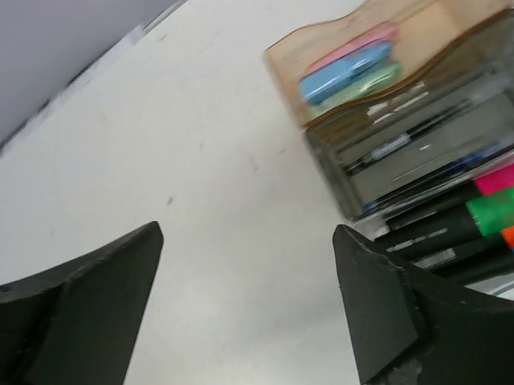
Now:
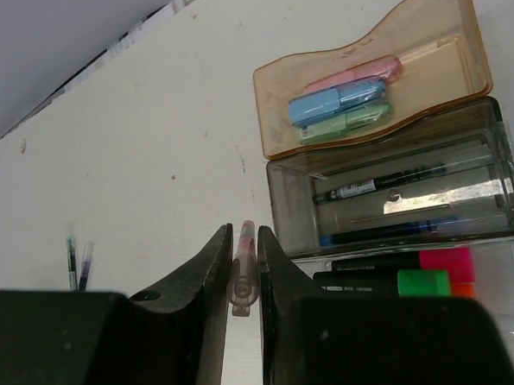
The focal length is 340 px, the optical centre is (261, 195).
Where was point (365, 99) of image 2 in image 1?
[375, 62]
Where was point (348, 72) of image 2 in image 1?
[348, 44]
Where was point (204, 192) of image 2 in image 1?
[213, 204]
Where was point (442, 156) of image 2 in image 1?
[464, 93]
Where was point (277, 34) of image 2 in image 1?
[260, 33]
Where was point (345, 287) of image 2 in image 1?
[416, 239]
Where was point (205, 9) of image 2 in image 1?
[173, 29]
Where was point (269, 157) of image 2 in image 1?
[304, 126]
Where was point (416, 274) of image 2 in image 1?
[488, 200]
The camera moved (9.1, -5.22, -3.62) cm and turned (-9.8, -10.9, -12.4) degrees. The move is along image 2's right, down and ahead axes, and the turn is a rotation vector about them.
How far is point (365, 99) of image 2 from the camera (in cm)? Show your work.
Match in image 1: (375, 62)
Lens distortion: small
With the camera's turn undone = (375, 62) rotated by (9.8, 10.9, 12.4) degrees = (506, 13)
Shift in x = 506 - 365 = 141 px
Pixels from centre = 506 - 261 = 245 px
Depth = (focal length * move right - pixels from centre * move ahead) / shift = (340 * 9.1 - 245 * (-3.62)) / 141 = (3094 - (-886.9)) / 141 = 3980.9 / 141 = 28.2 cm
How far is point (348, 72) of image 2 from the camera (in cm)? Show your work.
Match in image 1: (348, 44)
Lens distortion: small
With the camera's turn undone = (348, 44) rotated by (9.8, 10.9, 12.4) degrees = (478, -14)
Shift in x = 478 - 348 = 130 px
Pixels from centre = 478 - 261 = 217 px
Depth = (focal length * move right - pixels from centre * move ahead) / shift = (340 * 9.1 - 217 * (-3.62)) / 130 = (3094 - (-785.54)) / 130 = 3879.54 / 130 = 29.8 cm
